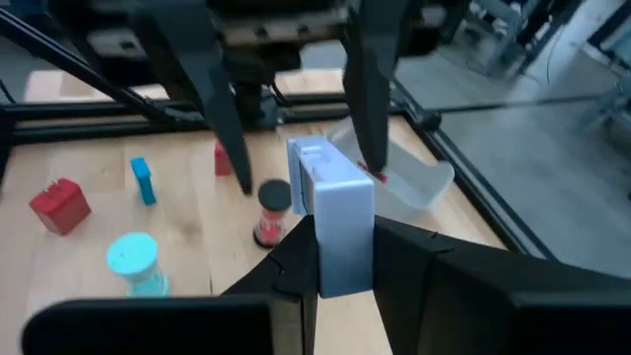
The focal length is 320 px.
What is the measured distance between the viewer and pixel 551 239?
1825 mm

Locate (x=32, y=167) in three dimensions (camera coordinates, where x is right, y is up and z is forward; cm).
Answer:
(-40.0, 1.3, 45.0)

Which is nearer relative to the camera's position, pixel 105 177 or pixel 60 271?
pixel 60 271

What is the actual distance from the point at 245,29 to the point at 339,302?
0.366m

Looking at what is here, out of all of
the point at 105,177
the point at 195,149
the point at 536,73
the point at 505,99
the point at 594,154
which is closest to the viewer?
the point at 105,177

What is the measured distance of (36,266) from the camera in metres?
0.369

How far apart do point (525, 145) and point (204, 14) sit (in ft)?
9.389

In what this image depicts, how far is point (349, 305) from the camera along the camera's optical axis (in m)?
0.422

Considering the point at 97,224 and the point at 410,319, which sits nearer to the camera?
the point at 410,319

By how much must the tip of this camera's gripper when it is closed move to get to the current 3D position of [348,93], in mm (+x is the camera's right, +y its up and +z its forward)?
(7, 60, 52)

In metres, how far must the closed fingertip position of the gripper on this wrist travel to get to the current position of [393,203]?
0.379

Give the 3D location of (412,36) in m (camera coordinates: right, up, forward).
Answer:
(0.056, 0.079, 0.181)

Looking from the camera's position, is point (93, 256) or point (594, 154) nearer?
point (93, 256)

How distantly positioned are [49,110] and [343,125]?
46.8 cm

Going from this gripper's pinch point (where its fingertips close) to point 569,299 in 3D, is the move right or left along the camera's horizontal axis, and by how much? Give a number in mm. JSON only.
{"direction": "right", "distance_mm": 18}

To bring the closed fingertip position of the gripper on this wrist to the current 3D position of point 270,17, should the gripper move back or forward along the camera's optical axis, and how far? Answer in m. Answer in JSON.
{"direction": "forward", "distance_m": 0.042}

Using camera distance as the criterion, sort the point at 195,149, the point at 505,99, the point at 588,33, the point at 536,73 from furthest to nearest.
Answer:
1. the point at 588,33
2. the point at 536,73
3. the point at 505,99
4. the point at 195,149

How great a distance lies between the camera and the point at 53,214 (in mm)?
365

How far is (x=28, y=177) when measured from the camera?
0.440 m

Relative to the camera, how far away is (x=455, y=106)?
8.533 feet

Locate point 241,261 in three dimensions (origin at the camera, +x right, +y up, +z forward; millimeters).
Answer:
(-98, -114, 428)

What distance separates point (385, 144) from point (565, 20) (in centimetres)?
406.7

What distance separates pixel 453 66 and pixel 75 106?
3.258m

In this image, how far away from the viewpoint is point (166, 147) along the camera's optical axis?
52.9cm

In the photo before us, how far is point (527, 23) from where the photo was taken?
3035 millimetres

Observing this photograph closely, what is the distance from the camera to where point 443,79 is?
2.882 m

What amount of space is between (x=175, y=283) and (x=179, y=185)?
6.06 inches
